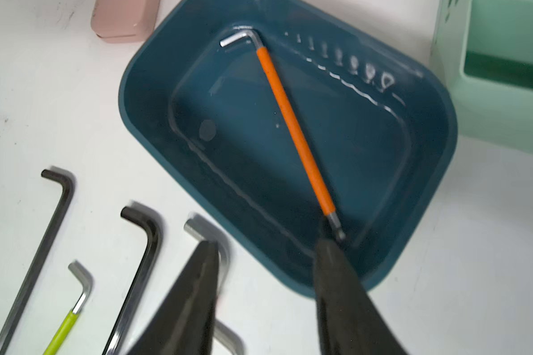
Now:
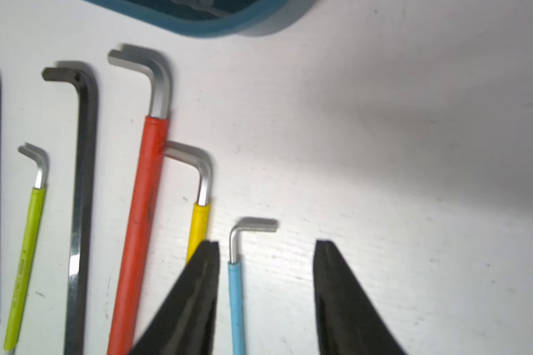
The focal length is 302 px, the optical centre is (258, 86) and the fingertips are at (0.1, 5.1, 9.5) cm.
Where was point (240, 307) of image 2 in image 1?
out of view
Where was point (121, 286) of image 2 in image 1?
out of view
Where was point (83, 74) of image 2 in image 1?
[157, 226]
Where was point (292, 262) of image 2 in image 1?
out of view
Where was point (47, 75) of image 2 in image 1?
[126, 214]
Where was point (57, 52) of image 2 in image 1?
[136, 194]
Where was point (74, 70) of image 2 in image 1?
[150, 219]
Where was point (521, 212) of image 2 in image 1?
out of view
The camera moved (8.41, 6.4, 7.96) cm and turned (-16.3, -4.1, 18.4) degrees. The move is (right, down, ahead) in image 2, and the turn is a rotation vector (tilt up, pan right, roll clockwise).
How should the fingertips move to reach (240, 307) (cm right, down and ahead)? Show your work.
Same point in image 1: out of view, so can't triangulate
Estimated depth ≈ 17.4 cm
Right of the camera ≈ -1.1 cm
Down from the camera ≈ 11.9 cm
Offset = (right, down, depth) − fingertips = (-1.1, 11.9, 17.4) − (0.1, 5.1, 9.5) = (-1.2, 6.8, 7.9) cm
Between the fingers? no
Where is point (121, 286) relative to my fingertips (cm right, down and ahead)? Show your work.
Same point in image 1: out of view, so can't triangulate
Estimated depth ≈ 19.2 cm
Right of the camera ≈ -8.8 cm
Down from the camera ≈ 11.9 cm
Offset = (right, down, depth) − fingertips = (-8.8, 11.9, 19.2) − (0.1, 5.1, 9.5) = (-8.9, 6.8, 9.7) cm
Between the fingers? no
